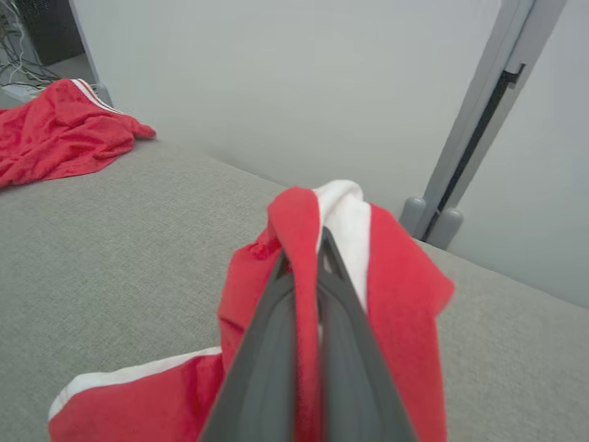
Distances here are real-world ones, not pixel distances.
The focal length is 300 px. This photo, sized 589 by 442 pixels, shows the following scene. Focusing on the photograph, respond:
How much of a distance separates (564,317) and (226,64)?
0.688 metres

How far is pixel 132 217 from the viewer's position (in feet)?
1.052

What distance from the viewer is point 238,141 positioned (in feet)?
2.462

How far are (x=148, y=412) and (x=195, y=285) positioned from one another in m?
0.110

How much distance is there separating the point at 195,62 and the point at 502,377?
76.5cm

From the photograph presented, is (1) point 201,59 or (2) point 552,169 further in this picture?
(1) point 201,59

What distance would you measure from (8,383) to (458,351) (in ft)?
1.036

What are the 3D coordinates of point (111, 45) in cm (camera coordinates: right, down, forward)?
(-48.4, -46.4, 80.5)

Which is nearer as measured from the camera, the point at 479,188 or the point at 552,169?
the point at 552,169

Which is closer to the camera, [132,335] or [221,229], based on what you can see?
[132,335]

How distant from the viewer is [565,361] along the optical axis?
0.225 metres

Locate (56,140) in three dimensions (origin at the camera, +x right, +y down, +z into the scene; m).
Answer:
(-0.294, -0.099, 0.381)

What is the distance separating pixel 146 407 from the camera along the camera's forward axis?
159 mm

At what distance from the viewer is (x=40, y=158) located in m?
0.363

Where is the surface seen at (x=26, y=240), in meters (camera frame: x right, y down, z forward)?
(-0.251, 0.018, 0.290)

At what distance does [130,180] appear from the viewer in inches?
14.75

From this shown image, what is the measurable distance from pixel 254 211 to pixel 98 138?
9.26 inches

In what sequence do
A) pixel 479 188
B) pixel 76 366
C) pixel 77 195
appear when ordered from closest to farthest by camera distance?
pixel 76 366 < pixel 77 195 < pixel 479 188

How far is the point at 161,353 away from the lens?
0.705 ft

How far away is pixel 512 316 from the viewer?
0.848 ft

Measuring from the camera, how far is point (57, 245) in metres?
0.286

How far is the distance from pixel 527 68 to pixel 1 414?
24.54 inches

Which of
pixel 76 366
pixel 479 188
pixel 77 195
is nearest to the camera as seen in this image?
pixel 76 366
